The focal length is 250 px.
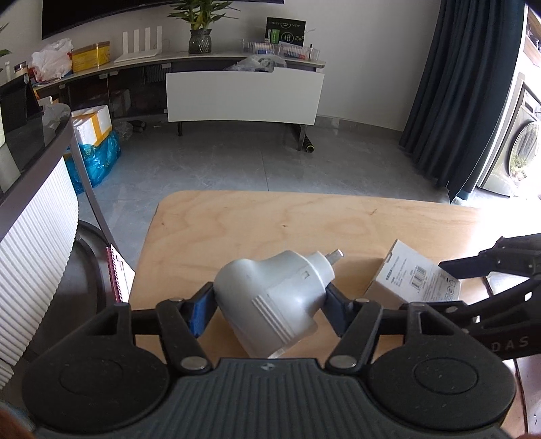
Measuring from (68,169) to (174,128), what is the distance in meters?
0.669

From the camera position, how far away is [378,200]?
296mm

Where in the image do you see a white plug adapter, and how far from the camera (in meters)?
(274, 301), 0.117 meters

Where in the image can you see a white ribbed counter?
(34, 236)

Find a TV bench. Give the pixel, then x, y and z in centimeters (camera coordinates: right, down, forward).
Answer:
(243, 91), at (-10.4, -54.0, 86.4)

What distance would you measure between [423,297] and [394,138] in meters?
1.737

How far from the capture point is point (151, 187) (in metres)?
0.900

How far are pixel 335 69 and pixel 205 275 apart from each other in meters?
1.482

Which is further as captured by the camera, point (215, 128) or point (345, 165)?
point (215, 128)

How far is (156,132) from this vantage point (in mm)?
1228

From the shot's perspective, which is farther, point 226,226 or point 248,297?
point 226,226

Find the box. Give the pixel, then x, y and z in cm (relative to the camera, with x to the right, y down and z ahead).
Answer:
(414,280), at (11.6, 3.9, 17.7)

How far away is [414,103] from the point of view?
1237mm

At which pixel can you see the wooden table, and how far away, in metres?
(271, 223), 0.246 metres

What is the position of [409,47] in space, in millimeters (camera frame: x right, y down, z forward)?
(843, -1124, 1054)

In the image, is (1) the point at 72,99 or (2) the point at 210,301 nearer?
(2) the point at 210,301

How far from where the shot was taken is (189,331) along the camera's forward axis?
0.253ft

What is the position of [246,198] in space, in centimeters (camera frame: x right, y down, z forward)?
(-2.6, -3.6, 27.0)

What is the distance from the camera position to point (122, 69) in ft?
2.599

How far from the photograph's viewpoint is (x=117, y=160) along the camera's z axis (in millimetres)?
1013

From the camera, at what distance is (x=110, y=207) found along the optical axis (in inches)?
31.42

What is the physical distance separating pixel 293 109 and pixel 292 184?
31.2 cm
